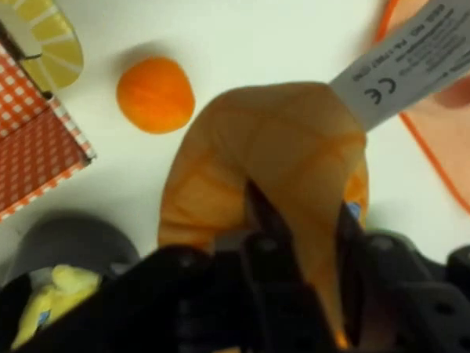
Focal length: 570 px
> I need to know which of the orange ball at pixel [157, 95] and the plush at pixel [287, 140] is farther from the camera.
The orange ball
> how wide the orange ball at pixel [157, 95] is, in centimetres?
Approximately 5.3 cm
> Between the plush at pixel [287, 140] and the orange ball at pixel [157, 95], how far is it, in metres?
Approximately 0.247 m
